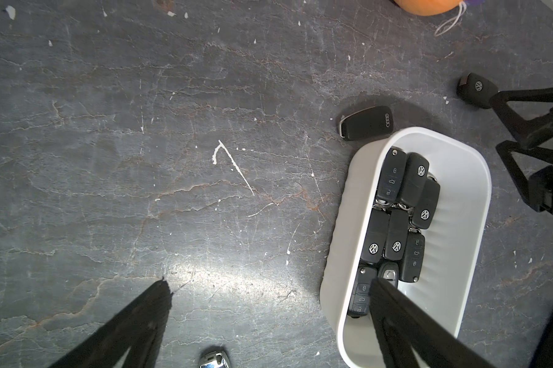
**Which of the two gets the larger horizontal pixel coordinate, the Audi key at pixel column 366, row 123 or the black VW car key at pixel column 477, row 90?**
the black VW car key

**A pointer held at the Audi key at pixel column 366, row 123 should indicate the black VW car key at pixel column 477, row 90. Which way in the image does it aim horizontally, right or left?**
right

